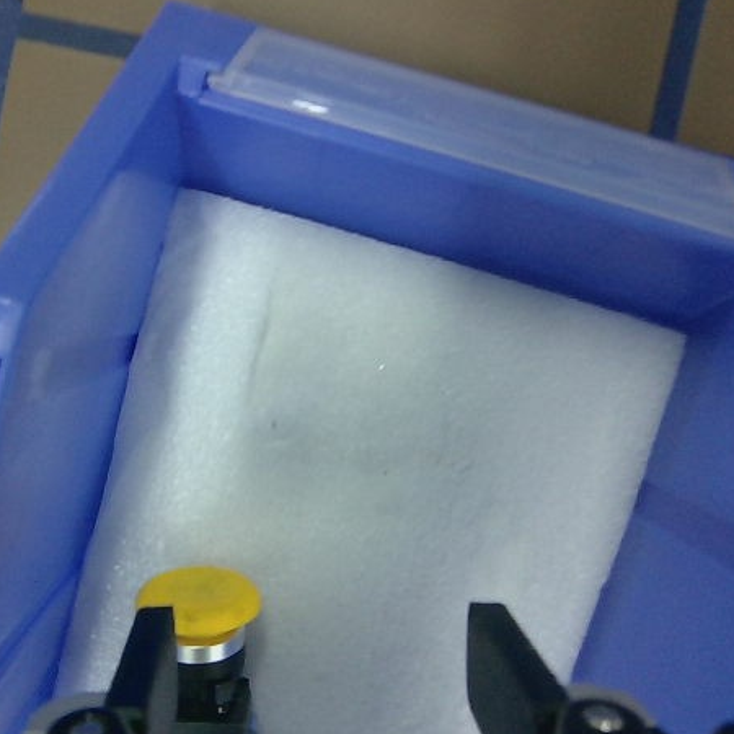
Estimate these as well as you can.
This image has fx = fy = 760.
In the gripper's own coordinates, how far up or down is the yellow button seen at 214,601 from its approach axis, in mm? down: 21 millimeters
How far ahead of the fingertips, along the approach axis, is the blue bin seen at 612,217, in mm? roughly 61 millimeters
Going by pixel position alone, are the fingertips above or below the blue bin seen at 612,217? below
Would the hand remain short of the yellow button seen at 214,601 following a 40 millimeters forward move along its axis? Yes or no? yes
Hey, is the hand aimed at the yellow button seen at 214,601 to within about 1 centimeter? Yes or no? no
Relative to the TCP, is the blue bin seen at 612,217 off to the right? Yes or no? yes
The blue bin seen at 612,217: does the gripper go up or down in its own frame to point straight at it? up
